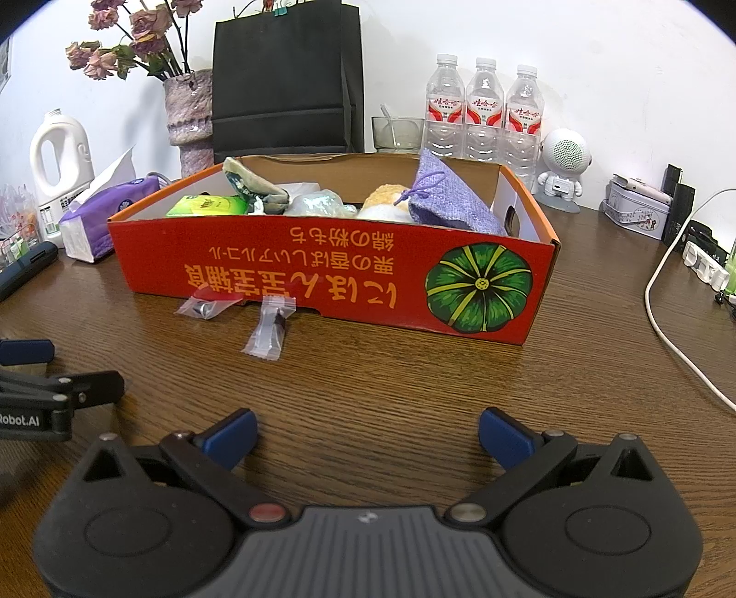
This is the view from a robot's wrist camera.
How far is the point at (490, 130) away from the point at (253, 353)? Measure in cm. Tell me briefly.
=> ~48.2 cm
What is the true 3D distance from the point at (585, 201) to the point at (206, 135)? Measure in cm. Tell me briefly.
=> Looks like 71.5 cm.
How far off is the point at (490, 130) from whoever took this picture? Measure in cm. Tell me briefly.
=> Approximately 44.3 cm.
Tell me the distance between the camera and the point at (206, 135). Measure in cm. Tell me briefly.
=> Around 52.1 cm.
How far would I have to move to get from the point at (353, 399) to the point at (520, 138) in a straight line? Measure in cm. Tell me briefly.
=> 49.0 cm or so.
